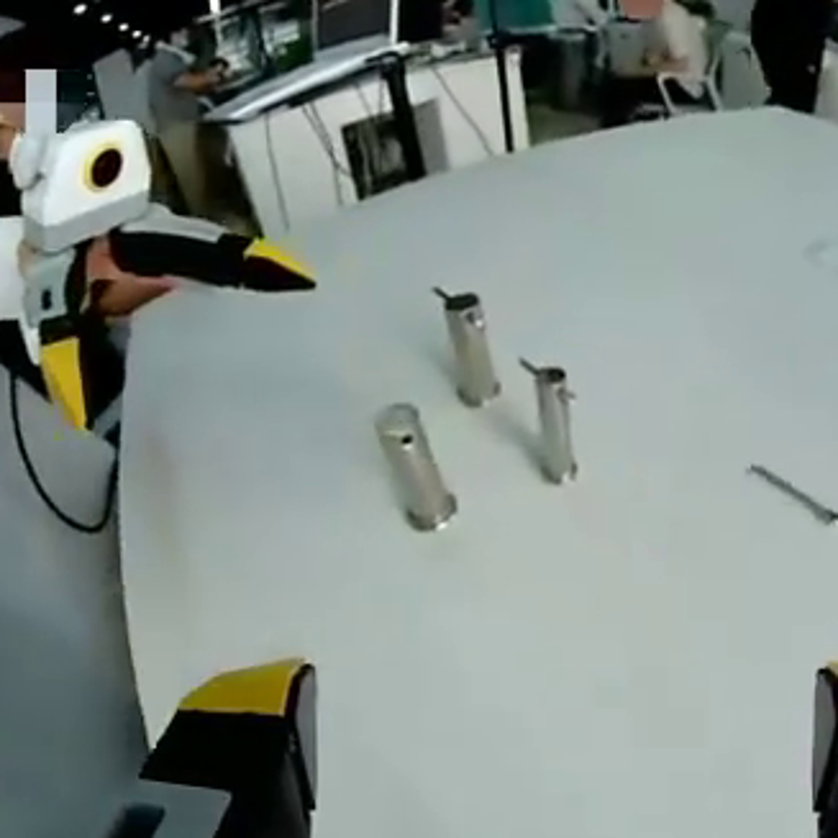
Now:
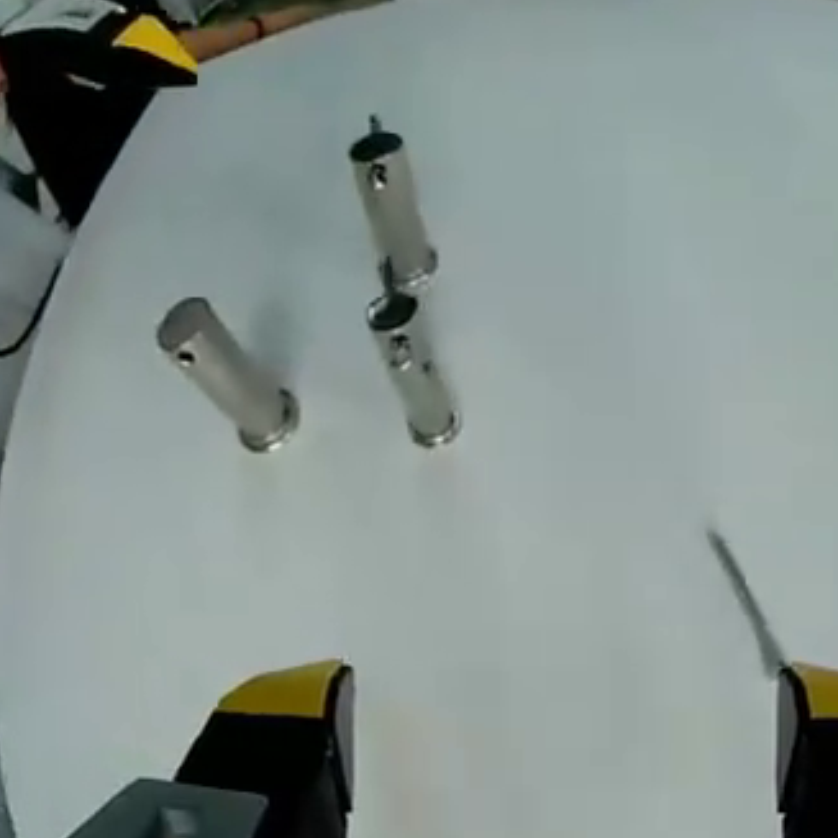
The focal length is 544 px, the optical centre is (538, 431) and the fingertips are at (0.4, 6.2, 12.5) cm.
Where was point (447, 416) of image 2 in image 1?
[569, 460]
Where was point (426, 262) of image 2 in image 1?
[493, 389]
